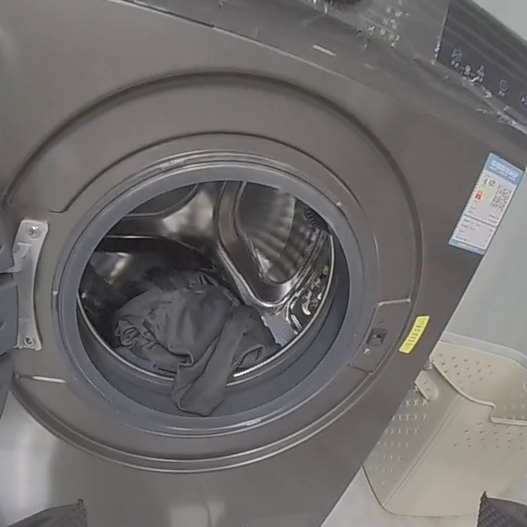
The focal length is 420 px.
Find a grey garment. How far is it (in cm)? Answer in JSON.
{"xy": [187, 323], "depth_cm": 52.4}
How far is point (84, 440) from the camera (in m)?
0.445
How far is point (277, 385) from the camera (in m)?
0.512
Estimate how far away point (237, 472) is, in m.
0.538
